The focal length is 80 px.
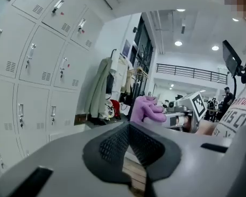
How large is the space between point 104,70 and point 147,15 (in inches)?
152.35

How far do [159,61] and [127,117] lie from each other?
18.795 ft

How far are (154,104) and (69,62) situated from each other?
2.720 feet

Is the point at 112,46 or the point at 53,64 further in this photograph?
the point at 112,46

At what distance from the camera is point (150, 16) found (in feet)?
8.649

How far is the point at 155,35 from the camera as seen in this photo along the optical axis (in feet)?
12.802

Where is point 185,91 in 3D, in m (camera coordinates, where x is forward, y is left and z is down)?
(5.581, -5.119, -0.366)

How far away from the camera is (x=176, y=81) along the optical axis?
541.4cm

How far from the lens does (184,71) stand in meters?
5.073

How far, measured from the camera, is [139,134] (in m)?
0.092

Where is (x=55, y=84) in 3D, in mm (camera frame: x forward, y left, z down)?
(617, 607, -98)

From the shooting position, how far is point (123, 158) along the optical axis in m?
0.102

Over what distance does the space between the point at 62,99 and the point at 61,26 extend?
68.1 cm

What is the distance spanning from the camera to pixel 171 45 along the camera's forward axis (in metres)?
4.628

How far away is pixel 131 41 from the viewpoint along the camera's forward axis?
2.105 m

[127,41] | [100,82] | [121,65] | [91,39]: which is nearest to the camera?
[91,39]

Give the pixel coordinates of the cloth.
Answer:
(145, 108)

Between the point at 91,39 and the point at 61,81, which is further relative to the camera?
the point at 91,39
